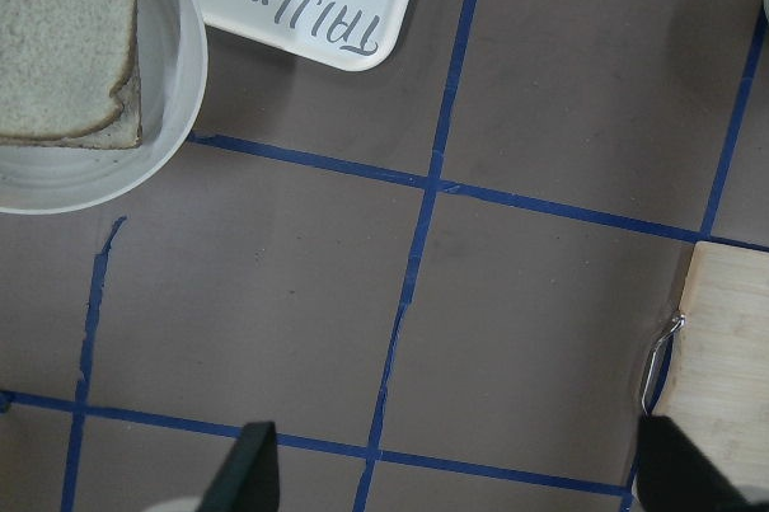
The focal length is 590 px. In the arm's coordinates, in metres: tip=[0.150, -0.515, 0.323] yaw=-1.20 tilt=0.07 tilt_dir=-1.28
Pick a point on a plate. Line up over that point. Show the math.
Plate: at (43, 181)
Where the gripper would land: (398, 250)
Offset right in the image ≈ -0.237 m
Offset up in the image ≈ 0.064 m
Image right, in the arm's axes = (cos(yaw), sin(yaw)) = (cos(-1.20), sin(-1.20)) = (0.362, -0.932)
Image up, in the arm's axes = (-sin(yaw), cos(yaw)) = (0.932, 0.362)
Move = offset right × image right + offset up × image up = -0.237 × (0.362, -0.932) + 0.064 × (0.932, 0.362) = (-0.026, 0.244) m
New position = tip + move = (0.150, -0.515) + (-0.026, 0.244) = (0.124, -0.271) m
Length of the move = √((-0.026)² + 0.244²) = 0.245 m
Lined up already (within 0.02 m)? 0.245 ≥ 0.02, so no
